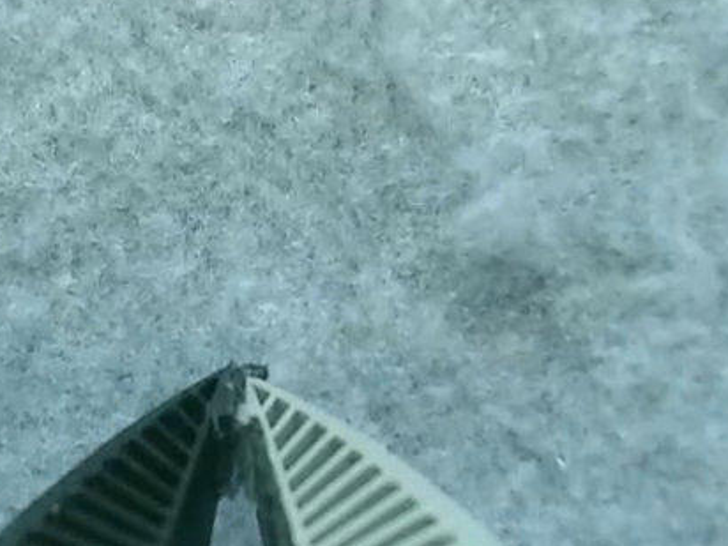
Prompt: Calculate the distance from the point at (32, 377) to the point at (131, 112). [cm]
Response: 5.1 cm

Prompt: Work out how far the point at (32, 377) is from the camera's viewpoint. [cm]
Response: 13.6 cm

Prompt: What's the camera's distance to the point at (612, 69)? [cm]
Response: 14.6 cm

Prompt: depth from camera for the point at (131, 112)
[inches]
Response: 5.6 in

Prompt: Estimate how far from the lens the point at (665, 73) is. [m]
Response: 0.147 m

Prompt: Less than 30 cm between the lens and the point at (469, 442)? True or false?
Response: true

